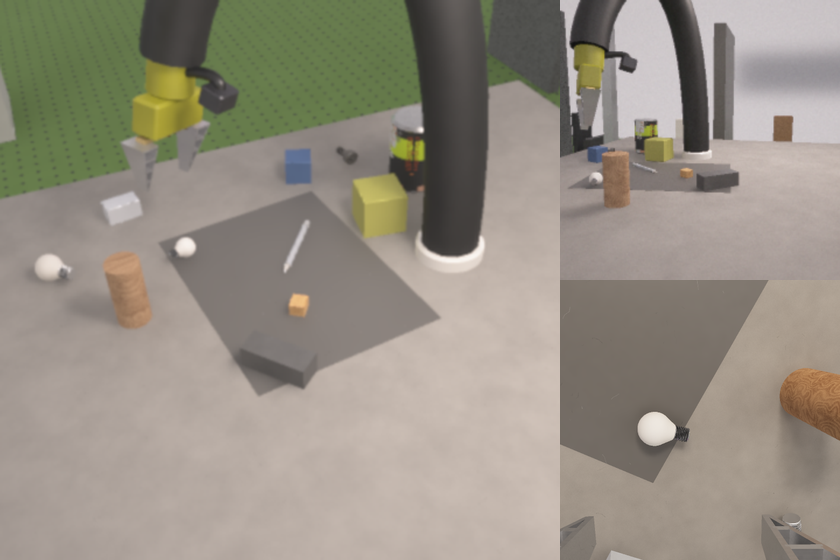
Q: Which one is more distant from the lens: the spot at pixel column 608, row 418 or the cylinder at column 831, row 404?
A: Farther: the spot at pixel column 608, row 418
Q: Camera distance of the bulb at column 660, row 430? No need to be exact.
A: Somewhere near 22 cm.
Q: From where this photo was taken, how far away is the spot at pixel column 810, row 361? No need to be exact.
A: It's about 26 cm away.
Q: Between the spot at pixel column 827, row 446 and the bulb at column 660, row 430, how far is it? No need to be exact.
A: They're about 17 cm apart.
